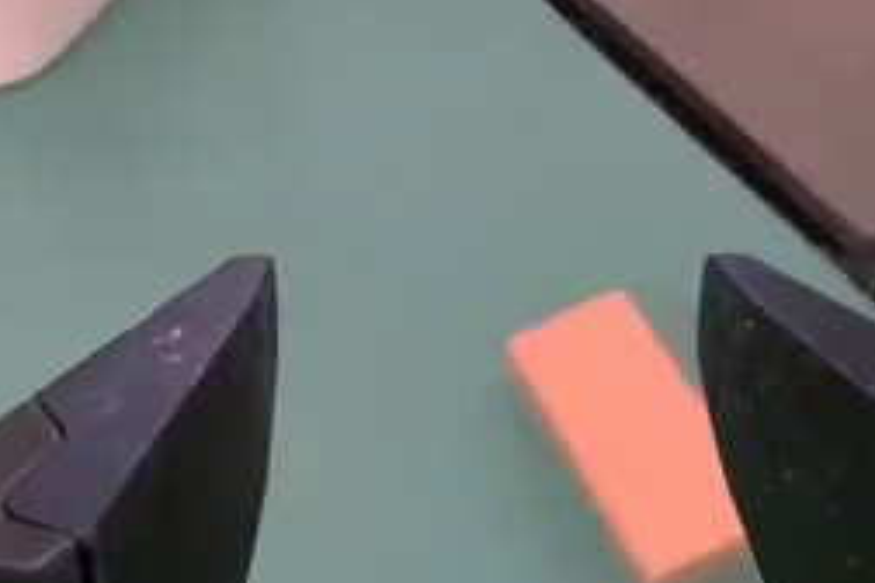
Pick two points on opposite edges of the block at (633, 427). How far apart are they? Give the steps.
Physical span ≈ 6.4 cm
Edges: (562, 309), (719, 571)
Span in the image = √((719 - 562)² + (571 - 309)²) = 305 px
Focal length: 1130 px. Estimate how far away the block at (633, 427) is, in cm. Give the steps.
Distance from the camera = focal length · physical span / span in the image = 1130 · 6.4 / 305 = 23.7 cm
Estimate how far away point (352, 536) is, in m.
0.239
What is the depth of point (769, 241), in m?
0.278
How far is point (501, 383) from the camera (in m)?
0.260
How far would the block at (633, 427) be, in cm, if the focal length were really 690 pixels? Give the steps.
Distance from the camera = focal length · physical span / span in the image = 690 · 6.4 / 305 = 14.5 cm
